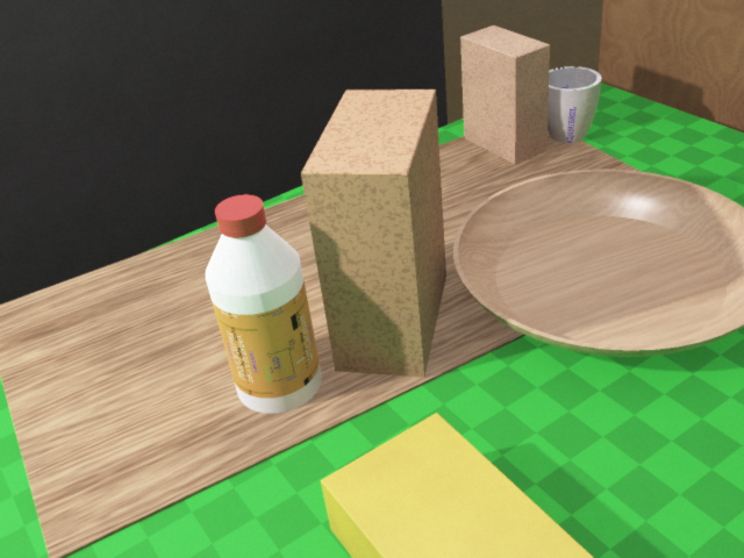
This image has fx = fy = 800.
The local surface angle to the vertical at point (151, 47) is 0 degrees.
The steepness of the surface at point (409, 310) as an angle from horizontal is 90 degrees.
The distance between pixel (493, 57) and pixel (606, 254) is 9 inches.
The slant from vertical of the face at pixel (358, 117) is 90 degrees.
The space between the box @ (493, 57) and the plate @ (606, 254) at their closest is 3 inches.
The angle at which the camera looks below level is 36 degrees.
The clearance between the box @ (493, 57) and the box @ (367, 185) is 8 inches.
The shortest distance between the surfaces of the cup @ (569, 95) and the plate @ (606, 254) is 4 inches.
